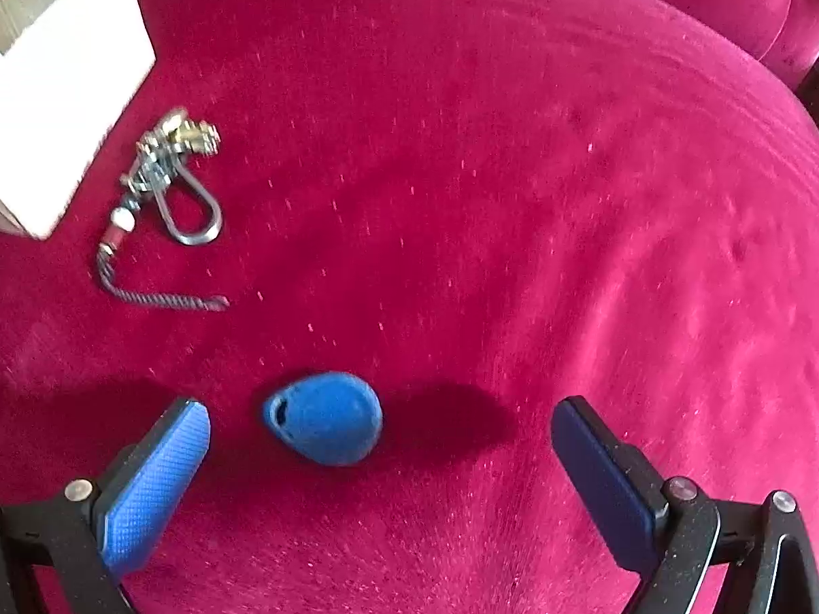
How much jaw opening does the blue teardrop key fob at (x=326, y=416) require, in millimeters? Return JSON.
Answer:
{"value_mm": 31}
